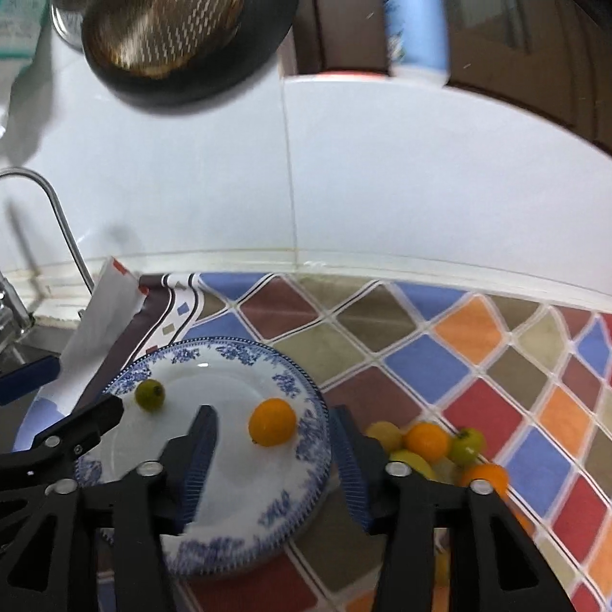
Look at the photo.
Question: How wide do my fingers need to spread to hold the small orange fruit located at (x=272, y=421)?
Answer: ~34 millimetres.

Question: Depth to the small orange fruit located at (x=272, y=421), please.
Answer: ~205 millimetres.

